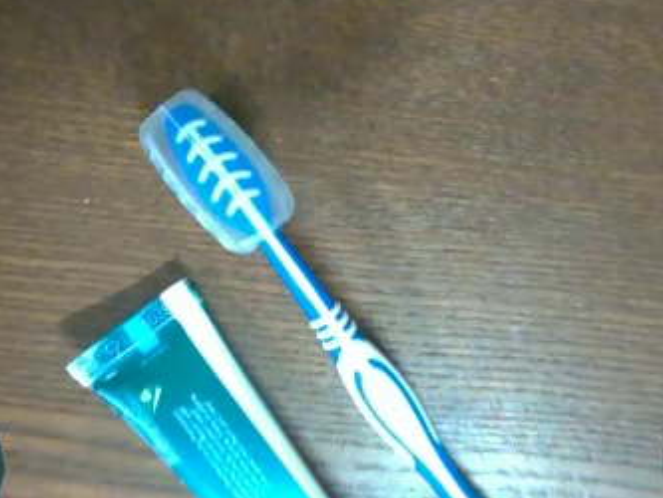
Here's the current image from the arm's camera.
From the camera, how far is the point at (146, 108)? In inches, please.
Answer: 5.9 in
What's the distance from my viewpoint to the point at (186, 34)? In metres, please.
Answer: 0.148 m
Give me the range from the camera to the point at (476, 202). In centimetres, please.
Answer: 16.6 cm
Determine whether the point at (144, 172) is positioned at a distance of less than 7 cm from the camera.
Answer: no
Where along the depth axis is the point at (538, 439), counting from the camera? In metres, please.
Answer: 0.182 m
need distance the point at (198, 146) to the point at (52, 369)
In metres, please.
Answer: 0.072 m
